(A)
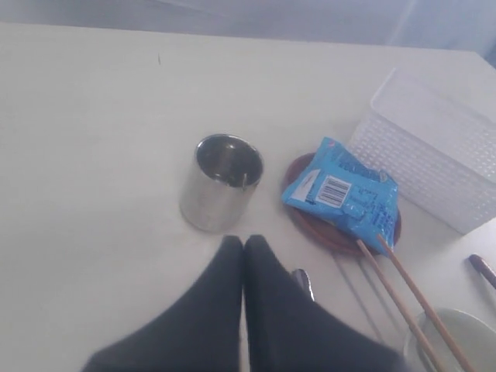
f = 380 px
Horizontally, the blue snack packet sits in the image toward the right.
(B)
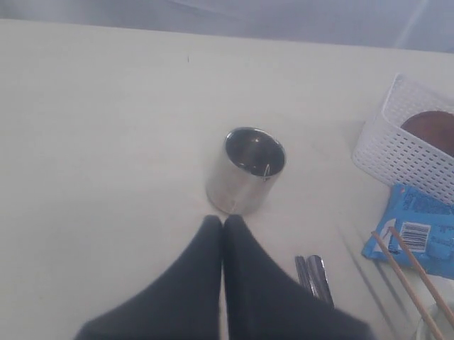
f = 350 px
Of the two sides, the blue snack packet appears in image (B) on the right.
